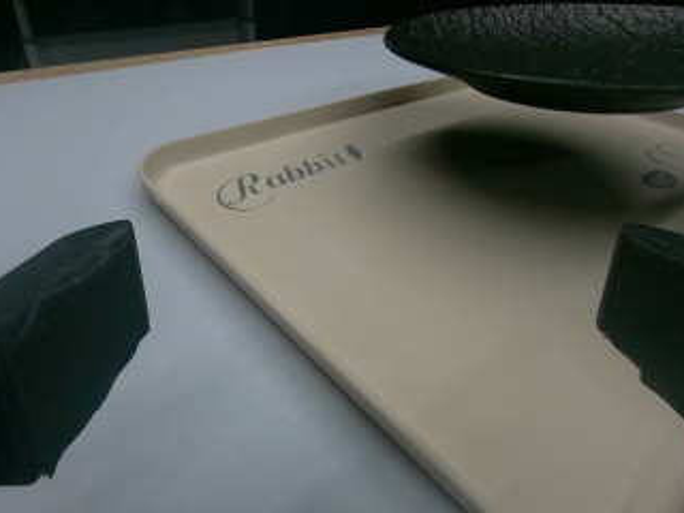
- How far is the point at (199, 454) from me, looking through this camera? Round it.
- Roughly 0.13 meters.
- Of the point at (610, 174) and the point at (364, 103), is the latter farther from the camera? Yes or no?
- Yes.
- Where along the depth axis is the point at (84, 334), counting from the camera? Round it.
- Estimated at 0.06 meters.
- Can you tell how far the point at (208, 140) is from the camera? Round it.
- Its depth is about 0.27 meters.
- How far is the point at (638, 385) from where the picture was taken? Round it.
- The camera is 0.16 meters from the point at (638, 385).
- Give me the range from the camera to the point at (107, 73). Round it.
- Roughly 0.39 meters.
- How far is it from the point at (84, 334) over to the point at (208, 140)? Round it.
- Around 0.22 meters, point to point.
